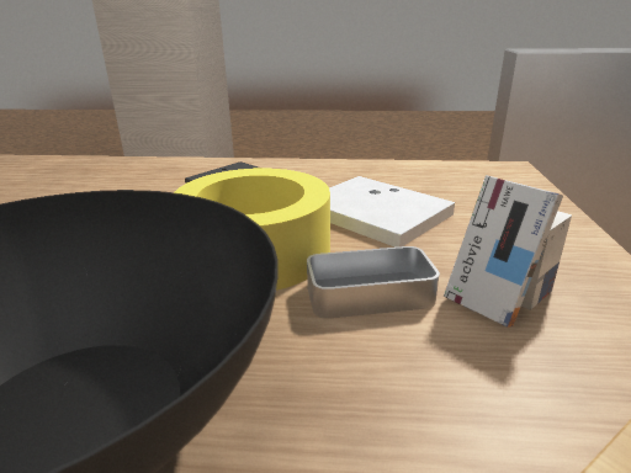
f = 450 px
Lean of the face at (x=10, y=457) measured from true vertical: 90 degrees
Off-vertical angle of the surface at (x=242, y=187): 0 degrees
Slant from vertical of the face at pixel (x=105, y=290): 41 degrees
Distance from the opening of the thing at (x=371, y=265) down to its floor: 0.019m
